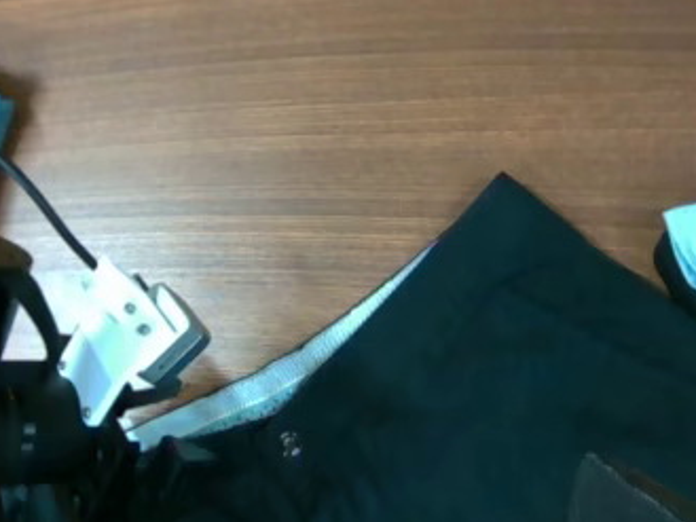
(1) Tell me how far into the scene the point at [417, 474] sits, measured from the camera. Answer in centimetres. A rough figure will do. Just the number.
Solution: 43
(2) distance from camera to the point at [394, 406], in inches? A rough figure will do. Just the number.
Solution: 17
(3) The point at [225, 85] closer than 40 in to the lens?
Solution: Yep
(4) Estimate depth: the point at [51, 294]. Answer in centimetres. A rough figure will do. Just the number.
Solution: 52
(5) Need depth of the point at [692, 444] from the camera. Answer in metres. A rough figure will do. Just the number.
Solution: 0.40
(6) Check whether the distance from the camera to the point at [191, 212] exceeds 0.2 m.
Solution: Yep
